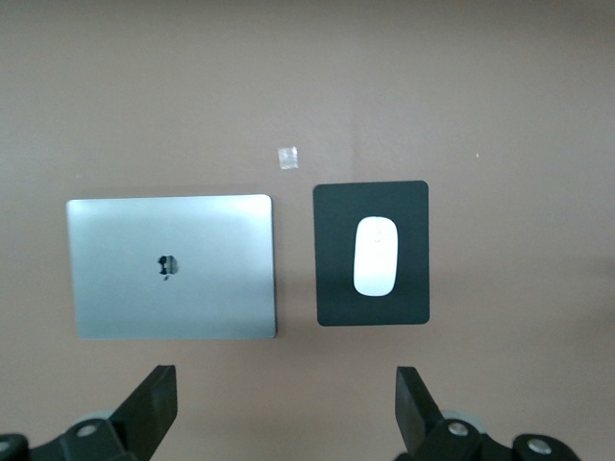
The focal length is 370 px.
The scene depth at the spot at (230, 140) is 0.533 m.
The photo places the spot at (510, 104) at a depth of 0.509 m.
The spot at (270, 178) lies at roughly 0.535 m from the camera.
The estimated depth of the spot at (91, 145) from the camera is 0.544 m.
